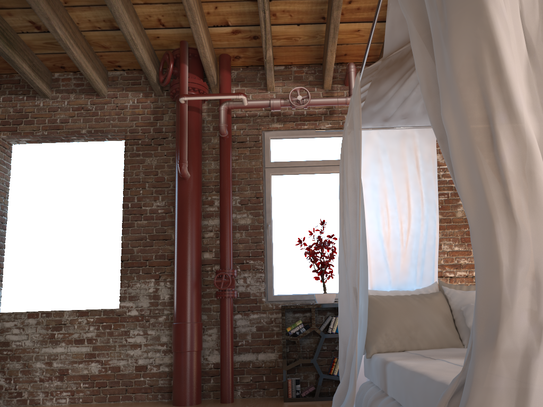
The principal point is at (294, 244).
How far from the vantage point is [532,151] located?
3.51 ft

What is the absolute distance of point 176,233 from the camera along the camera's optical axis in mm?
4370

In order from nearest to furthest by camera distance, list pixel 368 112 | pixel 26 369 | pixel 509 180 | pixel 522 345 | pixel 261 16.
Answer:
pixel 522 345
pixel 509 180
pixel 368 112
pixel 261 16
pixel 26 369

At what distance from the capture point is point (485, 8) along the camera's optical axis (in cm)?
113

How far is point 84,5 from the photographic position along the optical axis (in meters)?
3.99

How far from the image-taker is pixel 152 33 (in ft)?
14.3

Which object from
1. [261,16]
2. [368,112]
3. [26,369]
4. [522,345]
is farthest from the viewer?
[26,369]

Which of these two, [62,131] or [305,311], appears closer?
[305,311]

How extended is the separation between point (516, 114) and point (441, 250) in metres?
3.69

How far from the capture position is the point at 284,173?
15.9 feet

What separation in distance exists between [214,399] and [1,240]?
9.01 ft

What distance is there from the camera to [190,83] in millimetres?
4524

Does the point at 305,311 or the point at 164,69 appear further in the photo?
the point at 164,69

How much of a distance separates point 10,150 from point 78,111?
2.91 ft

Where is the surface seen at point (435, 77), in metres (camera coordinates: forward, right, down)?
(1.53, 0.46, -0.54)

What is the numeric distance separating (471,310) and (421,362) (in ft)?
2.99

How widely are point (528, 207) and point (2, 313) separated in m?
4.88

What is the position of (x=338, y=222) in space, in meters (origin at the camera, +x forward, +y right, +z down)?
(4.77, 0.45, -0.22)

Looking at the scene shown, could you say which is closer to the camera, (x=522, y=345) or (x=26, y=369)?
(x=522, y=345)

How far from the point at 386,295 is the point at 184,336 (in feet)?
6.43

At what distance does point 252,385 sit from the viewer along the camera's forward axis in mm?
4410

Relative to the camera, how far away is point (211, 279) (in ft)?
15.0

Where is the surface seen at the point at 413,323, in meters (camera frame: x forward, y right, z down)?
(2.91, 0.74, 0.50)
